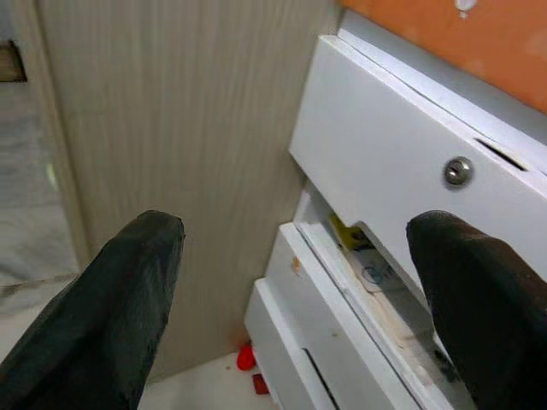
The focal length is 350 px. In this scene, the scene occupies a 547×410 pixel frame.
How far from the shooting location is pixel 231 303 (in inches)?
25.47

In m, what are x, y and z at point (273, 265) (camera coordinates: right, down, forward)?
(-0.001, 0.104, 0.571)

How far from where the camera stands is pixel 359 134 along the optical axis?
0.323 m

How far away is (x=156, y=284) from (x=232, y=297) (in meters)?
0.581

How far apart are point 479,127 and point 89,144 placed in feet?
1.093

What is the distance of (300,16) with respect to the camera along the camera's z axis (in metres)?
0.333

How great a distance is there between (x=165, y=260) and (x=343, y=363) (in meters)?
0.414

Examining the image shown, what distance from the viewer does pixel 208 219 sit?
0.469 metres

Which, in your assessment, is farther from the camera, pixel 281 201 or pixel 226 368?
pixel 226 368

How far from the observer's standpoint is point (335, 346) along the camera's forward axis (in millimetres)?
443

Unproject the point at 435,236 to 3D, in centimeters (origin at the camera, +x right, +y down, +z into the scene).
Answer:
(4.1, 0.9, 8.7)

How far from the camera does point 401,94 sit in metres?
0.275

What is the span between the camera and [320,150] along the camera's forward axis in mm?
381

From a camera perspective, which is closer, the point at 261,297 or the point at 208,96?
the point at 208,96

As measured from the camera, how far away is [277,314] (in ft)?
1.889

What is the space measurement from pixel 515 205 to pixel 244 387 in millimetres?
742

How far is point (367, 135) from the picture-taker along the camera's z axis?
1.030 feet

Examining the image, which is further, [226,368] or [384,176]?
[226,368]

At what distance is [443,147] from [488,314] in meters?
0.207

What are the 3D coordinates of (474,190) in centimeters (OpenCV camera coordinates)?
(13.4, -0.8, 23.2)

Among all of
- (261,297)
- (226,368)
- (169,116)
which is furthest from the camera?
(226,368)

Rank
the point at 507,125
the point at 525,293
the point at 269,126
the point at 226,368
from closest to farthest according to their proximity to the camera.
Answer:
the point at 525,293, the point at 507,125, the point at 269,126, the point at 226,368

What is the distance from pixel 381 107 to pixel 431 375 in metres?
0.283
